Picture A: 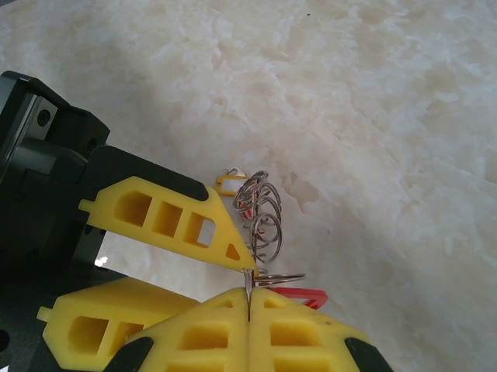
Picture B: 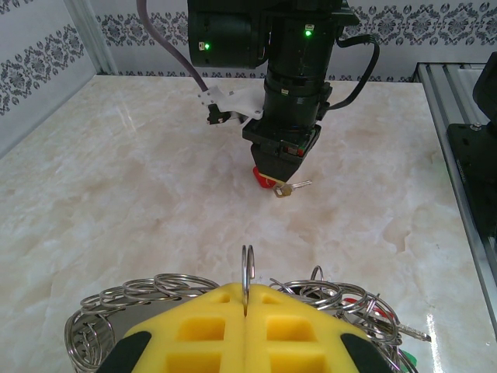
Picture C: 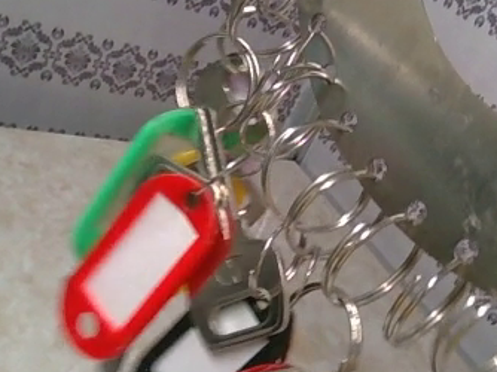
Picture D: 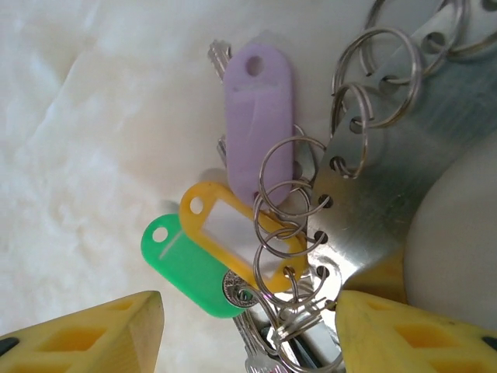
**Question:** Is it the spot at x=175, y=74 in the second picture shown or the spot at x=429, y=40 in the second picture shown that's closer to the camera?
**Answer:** The spot at x=429, y=40 in the second picture shown.

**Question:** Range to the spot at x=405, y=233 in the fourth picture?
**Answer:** 82 mm.

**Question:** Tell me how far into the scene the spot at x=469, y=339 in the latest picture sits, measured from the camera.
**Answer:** 62 mm.

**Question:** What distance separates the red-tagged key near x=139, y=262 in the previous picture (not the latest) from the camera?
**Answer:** 126 mm.

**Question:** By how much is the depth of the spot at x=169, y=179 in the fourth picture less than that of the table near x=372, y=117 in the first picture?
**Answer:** 220 mm.

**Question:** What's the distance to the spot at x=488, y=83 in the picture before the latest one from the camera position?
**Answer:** 684 mm.

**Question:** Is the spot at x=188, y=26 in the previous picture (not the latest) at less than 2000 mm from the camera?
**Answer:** Yes.

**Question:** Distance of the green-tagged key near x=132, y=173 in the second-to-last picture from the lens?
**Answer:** 132 mm.

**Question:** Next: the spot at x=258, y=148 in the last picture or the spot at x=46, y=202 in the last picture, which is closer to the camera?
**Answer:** The spot at x=258, y=148 in the last picture.

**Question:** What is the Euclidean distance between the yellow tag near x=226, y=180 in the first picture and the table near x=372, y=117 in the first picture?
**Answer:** 180 mm.

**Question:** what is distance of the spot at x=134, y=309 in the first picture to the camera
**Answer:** 98 mm.

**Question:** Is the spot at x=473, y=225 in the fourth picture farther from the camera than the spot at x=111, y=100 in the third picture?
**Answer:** No.

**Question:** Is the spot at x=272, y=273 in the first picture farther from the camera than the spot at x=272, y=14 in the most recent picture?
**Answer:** Yes.

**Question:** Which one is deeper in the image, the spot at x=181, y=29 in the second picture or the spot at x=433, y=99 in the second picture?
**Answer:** The spot at x=181, y=29 in the second picture.

